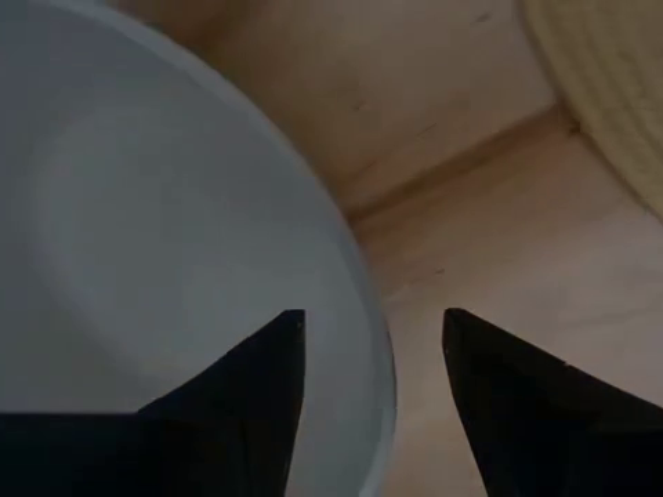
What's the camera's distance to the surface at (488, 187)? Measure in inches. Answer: About 5.4 inches from the camera.
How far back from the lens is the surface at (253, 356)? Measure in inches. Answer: Roughly 3.0 inches from the viewpoint.
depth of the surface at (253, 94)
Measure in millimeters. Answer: Roughly 144 millimeters.
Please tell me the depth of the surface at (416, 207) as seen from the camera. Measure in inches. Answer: Depth: 5.7 inches.
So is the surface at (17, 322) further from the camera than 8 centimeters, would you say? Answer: yep
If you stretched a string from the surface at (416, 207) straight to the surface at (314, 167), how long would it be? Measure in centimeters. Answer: Somewhere around 3.6 centimeters.
